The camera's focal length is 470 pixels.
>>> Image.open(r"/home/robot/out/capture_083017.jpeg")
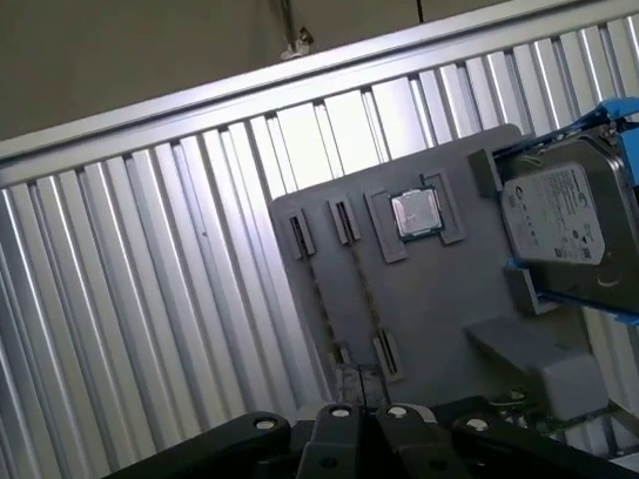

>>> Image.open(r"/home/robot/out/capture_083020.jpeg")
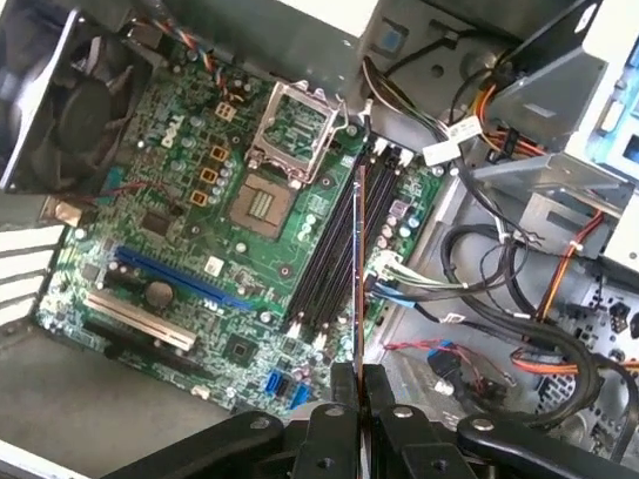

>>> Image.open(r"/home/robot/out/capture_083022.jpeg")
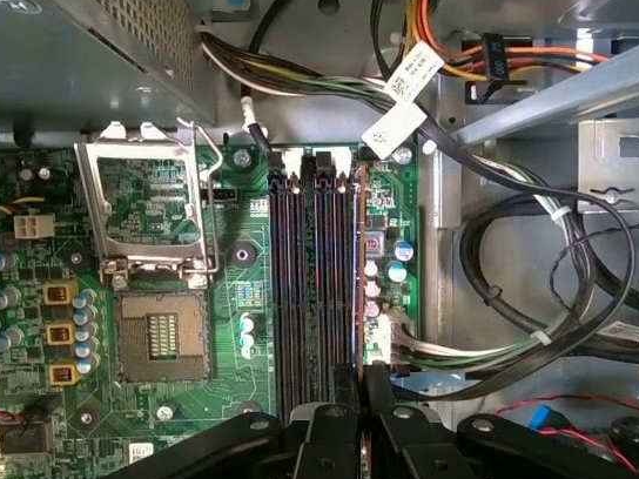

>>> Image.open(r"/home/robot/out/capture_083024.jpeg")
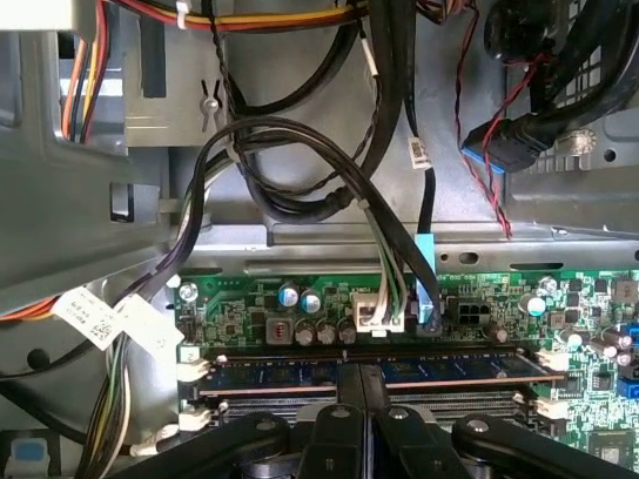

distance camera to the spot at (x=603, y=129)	5.4 inches.
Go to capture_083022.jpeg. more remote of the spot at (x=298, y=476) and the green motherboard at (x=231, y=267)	The green motherboard at (x=231, y=267).
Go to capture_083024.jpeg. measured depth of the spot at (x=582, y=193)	6.0 inches.
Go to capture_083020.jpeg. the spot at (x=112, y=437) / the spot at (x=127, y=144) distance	8.0 inches.
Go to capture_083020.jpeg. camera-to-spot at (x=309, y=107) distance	13.7 inches.
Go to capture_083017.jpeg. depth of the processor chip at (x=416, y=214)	13.8 inches.
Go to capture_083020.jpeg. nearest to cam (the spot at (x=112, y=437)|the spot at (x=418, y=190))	The spot at (x=112, y=437).
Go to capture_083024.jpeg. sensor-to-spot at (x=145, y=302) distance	6.8 inches.
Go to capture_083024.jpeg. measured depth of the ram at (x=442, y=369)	7.4 inches.
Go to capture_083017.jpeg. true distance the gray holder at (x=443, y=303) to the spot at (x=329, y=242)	4.0 inches.
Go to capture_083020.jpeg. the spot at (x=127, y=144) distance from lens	13.8 inches.
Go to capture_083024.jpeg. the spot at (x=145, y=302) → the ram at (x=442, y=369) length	4.7 inches.
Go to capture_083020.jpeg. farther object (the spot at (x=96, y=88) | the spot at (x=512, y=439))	The spot at (x=96, y=88).
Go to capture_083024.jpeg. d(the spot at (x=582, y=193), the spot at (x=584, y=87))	1.3 inches.
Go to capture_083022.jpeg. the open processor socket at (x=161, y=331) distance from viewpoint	8.4 inches.
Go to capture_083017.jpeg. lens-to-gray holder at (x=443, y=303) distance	14.3 inches.
